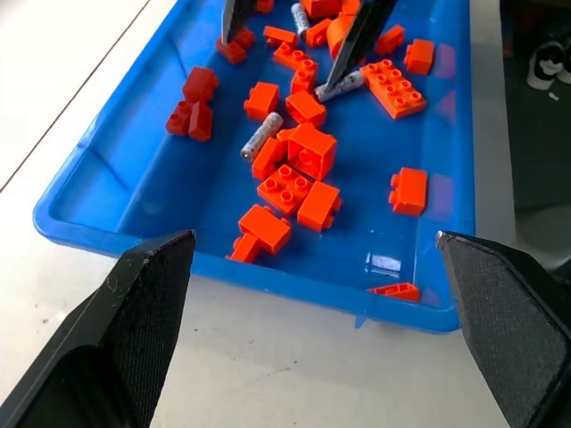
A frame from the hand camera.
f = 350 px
The 3D distance between pixel (x=441, y=75) and pixel (x=90, y=23) comes to 35.2 cm.
The camera is separated from pixel (x=169, y=94) by 27.9 cm.
In camera coordinates, pixel (x=90, y=23) has a depth of 36.6 cm.
In camera coordinates, pixel (x=441, y=75) has a depth of 28.0 cm.
